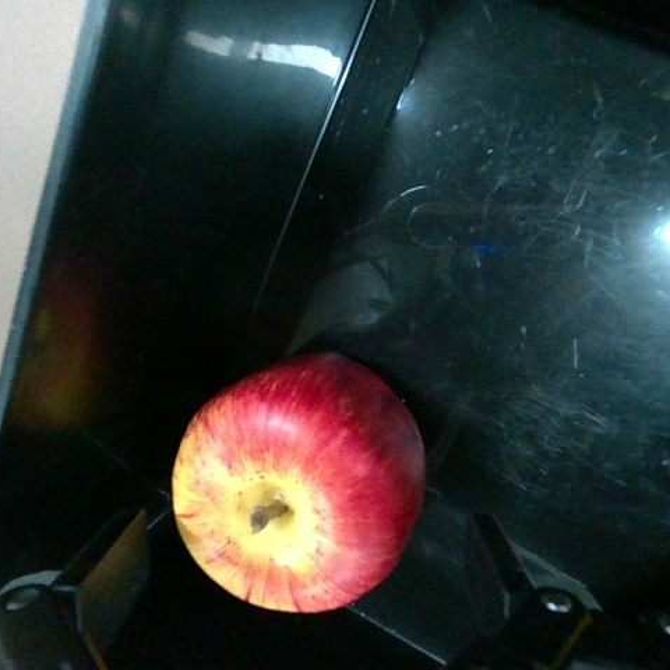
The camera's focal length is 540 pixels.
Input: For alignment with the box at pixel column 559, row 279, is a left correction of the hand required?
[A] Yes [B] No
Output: [B] No
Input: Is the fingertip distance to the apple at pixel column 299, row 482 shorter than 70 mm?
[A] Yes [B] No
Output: [A] Yes
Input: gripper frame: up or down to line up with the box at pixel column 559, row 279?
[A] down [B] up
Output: [B] up
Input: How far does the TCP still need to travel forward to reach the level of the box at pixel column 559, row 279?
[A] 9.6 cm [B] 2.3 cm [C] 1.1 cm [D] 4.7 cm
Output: [C] 1.1 cm
